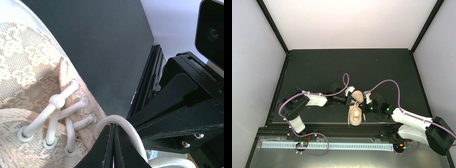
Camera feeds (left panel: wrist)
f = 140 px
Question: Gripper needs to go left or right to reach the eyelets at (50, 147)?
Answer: left

